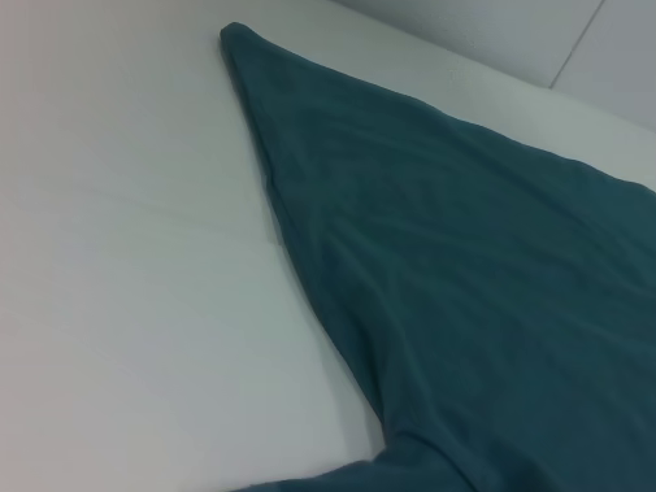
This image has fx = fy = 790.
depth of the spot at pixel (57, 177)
34 cm
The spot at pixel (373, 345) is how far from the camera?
33 cm
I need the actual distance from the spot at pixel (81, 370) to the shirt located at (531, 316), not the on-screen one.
26 cm
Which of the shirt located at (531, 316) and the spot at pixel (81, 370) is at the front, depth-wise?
The spot at pixel (81, 370)
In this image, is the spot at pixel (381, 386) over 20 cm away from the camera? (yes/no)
Yes
